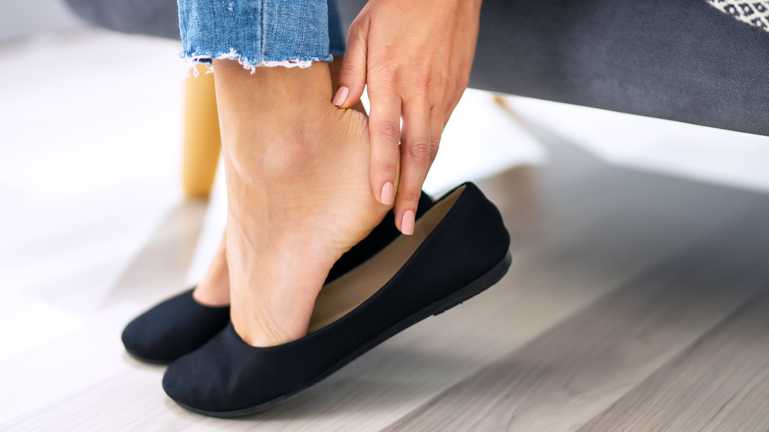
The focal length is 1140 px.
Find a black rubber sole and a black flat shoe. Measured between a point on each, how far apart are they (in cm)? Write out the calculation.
Black rubber sole: pixel (378, 339), depth: about 72.1 cm
Black flat shoe: pixel (354, 312), depth: about 70.9 cm
Offset across the image: about 2.4 cm
Depth offset = 72.1 - 70.9 = 1.2 cm
Distance = sqrt(offset across the image^2 + depth offset^2) = sqrt(2.4^2 + 1.2^2) = 2.7 cm
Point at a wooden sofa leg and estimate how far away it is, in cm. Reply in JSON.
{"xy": [199, 134], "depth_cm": 109.6}
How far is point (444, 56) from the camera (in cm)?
69.6
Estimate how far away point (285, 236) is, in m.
0.706
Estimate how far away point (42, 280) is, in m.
0.935
